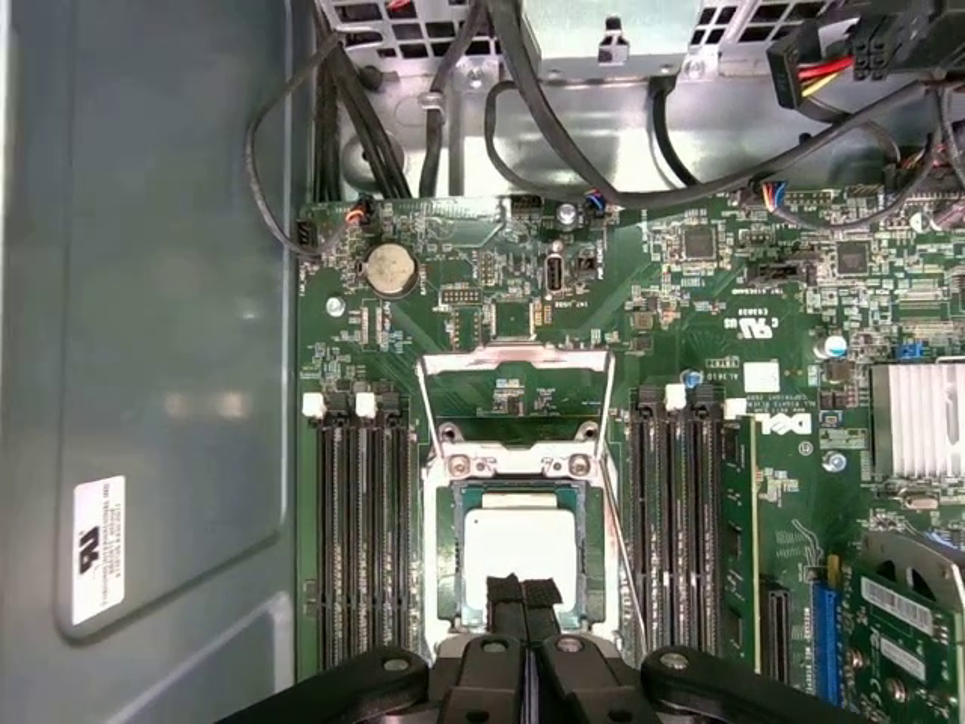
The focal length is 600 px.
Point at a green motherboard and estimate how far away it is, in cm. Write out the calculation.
Position in the image: (712, 338)
Edge pixels: (297, 458), (875, 458)
Span in pixels = 875 - 297 = 578 px
Physical span ≈ 22.6 cm
Distance = focal length × physical span / span in pixels = 600 × 22.6 / 578 = 23.5 cm
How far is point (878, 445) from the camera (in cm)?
22.2
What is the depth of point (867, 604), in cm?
19.4
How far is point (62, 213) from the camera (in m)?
0.12
